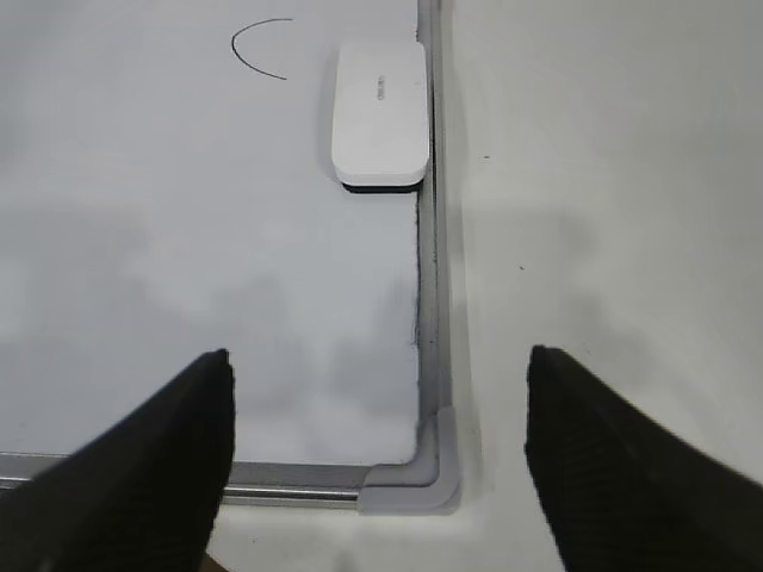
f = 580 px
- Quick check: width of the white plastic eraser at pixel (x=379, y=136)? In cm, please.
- approximately 6.4 centimeters
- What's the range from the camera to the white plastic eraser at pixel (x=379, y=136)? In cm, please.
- approximately 38.2 centimeters
